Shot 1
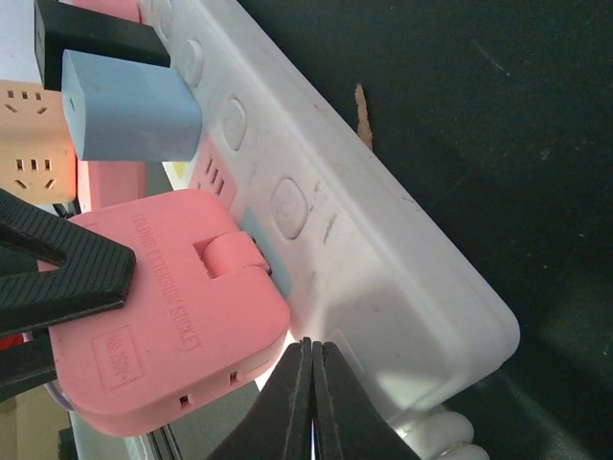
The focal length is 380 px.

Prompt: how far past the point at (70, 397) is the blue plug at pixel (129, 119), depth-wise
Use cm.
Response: About 5.5 centimetres.

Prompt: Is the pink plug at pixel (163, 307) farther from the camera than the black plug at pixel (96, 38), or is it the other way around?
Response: The black plug.

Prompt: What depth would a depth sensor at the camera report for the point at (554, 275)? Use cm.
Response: About 8.5 centimetres.

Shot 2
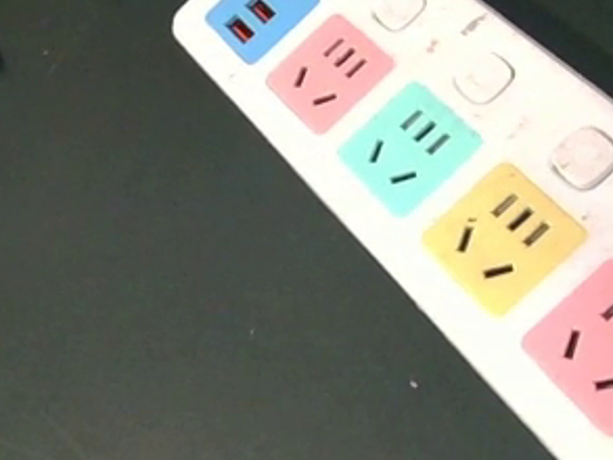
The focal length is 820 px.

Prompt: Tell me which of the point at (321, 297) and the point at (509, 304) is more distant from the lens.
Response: The point at (321, 297).

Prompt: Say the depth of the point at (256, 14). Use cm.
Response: About 29.4 centimetres.

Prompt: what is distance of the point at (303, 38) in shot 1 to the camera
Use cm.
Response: About 14.6 centimetres.

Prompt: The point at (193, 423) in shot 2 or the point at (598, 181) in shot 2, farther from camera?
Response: The point at (193, 423) in shot 2.

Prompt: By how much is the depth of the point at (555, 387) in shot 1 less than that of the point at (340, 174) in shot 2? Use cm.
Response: 16.5 centimetres.

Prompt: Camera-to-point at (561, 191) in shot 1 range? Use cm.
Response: About 8.3 centimetres.

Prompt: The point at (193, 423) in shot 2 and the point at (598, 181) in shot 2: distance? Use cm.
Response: About 15.1 centimetres.

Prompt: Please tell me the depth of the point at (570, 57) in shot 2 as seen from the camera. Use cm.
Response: About 26.7 centimetres.

